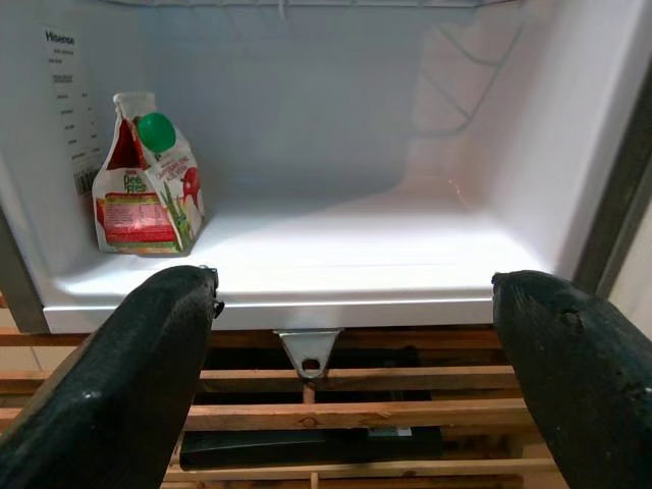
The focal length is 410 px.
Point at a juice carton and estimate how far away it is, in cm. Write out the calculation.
Position in the image: (147, 188)
Opposite edges: (148, 93), (148, 255)
Size in the image = 255 - 93 = 162 px
Actual size ≈ 12.5 cm
Distance from the camera = focal length · actual size / size in the image = 410 · 12.5 / 162 = 31.6 cm
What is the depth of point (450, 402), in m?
0.273
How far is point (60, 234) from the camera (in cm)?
28.6
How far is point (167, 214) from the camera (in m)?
0.314
